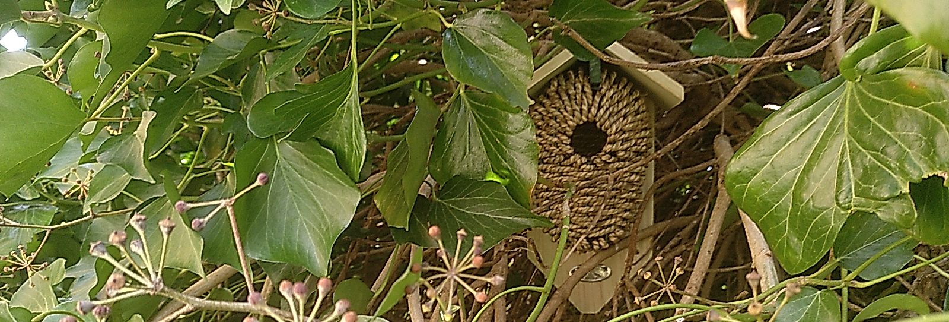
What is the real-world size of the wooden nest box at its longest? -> 0.243m
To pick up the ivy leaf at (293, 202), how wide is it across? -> 0.079m
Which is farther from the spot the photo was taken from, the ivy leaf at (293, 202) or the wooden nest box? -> the wooden nest box
